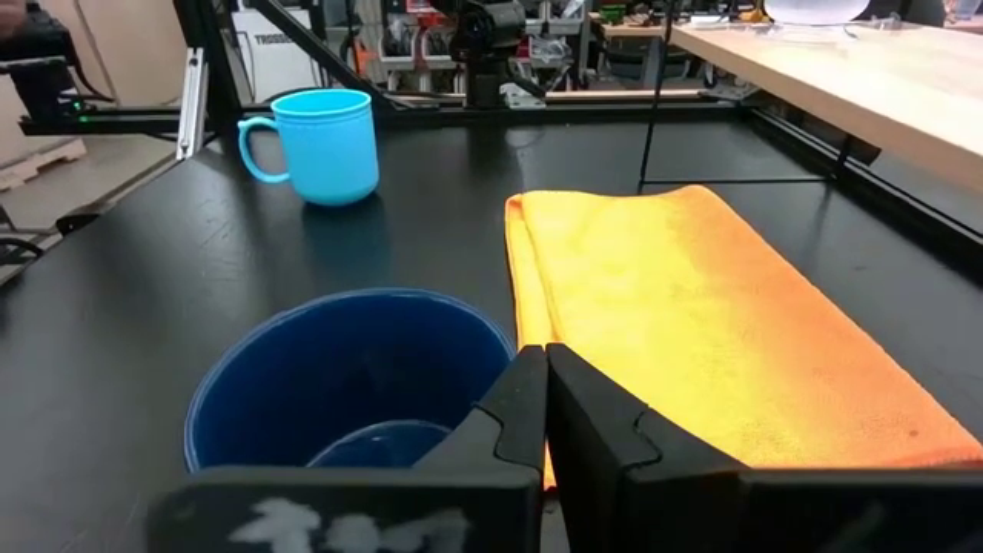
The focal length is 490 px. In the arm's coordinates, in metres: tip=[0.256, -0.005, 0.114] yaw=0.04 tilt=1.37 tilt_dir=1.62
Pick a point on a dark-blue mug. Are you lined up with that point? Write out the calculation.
Dark-blue mug: at (352, 381)
Where the gripper would land if it went straight down: below the image
Error right in the image ≈ -0.080 m
Error up in the image ≈ 0.085 m
Image right, in the arm's axes = (cos(yaw), sin(yaw)) = (cos(0.04), sin(0.04)) = (0.999, 0.040)
Image up, in the arm's axes = (-sin(yaw), cos(yaw)) = (-0.040, 0.999)
Move = error right × image right + error up × image up = -0.080 × (0.999, 0.040) + 0.085 × (-0.040, 0.999) = (-0.083, 0.082) m
Goal = tip + move = (0.256, -0.005) + (-0.083, 0.082) = (0.173, 0.077) m
Length of the move = √((-0.083)² + 0.082²) = 0.117 m
Lined up (within 0.02 m)? 0.117 ≥ 0.02, so no
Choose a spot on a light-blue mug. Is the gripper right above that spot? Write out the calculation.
Light-blue mug: at (327, 145)
Where the gripper would land if it went straight down: below the image
Error right in the image ≈ -0.161 m
Error up in the image ≈ 0.348 m
Image right, in the arm's axes = (cos(yaw), sin(yaw)) = (cos(0.04), sin(0.04)) = (0.999, 0.040)
Image up, in the arm's axes = (-sin(yaw), cos(yaw)) = (-0.040, 0.999)
Move = error right × image right + error up × image up = -0.161 × (0.999, 0.040) + 0.348 × (-0.040, 0.999) = (-0.175, 0.341) m
Goal = tip + move = (0.256, -0.005) + (-0.175, 0.341) = (0.081, 0.336) m
Length of the move = √((-0.175)² + 0.341²) = 0.383 m
Lined up (within 0.02 m)? 0.383 ≥ 0.02, so no
